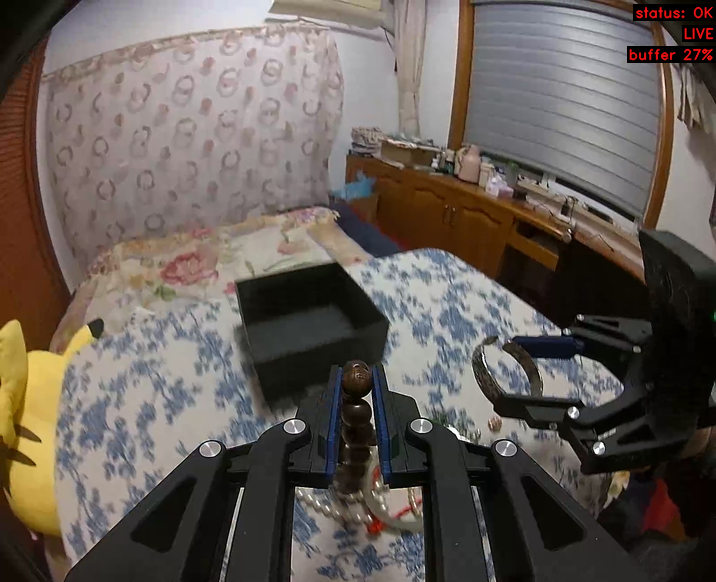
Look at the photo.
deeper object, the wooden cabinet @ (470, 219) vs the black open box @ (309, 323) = the wooden cabinet
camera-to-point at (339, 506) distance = 0.17 meters
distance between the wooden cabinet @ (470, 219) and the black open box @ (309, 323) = 1.32 meters
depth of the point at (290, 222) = 1.32 meters
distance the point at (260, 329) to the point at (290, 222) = 1.12 meters
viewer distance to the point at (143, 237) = 1.51 meters
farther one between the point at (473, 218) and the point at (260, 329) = the point at (473, 218)
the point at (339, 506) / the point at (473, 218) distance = 1.47 meters
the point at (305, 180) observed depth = 2.01 meters
